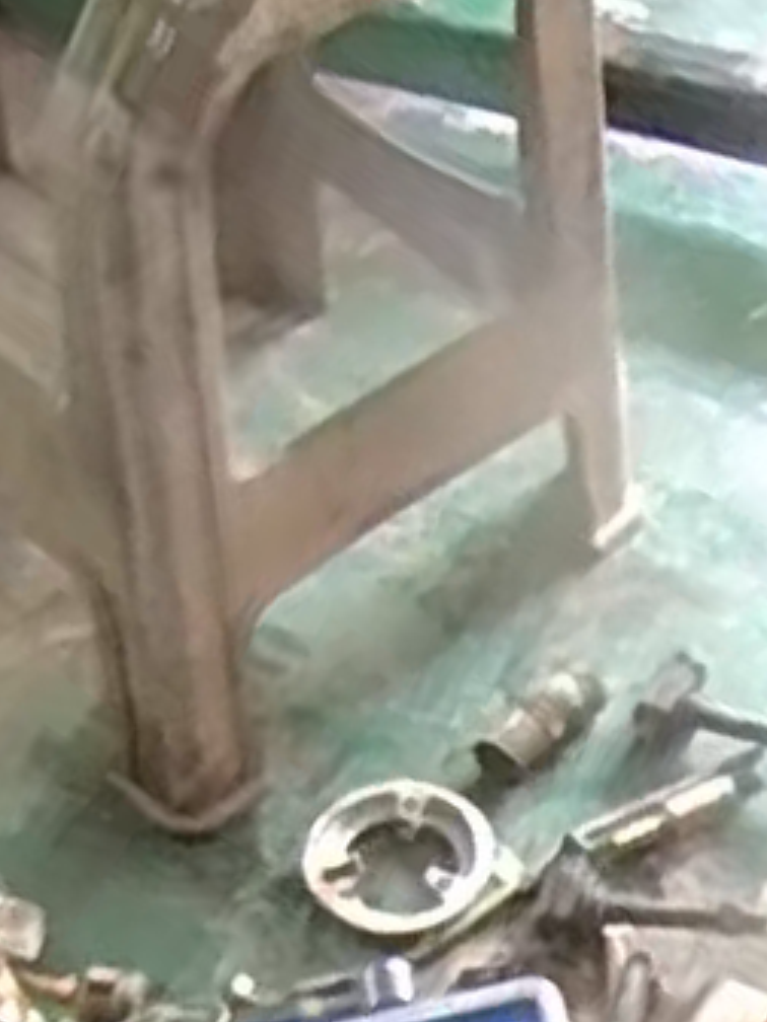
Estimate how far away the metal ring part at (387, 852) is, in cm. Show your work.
Endpoints: (298, 862), (499, 862)
Real size ≈ 13.3 cm
Size in the image = 499 − 298 = 201 px
Focal length ≈ 1980 px
Distance = focal length × real size / size in the image = 1980 × 13.3 / 201 = 131.0 cm
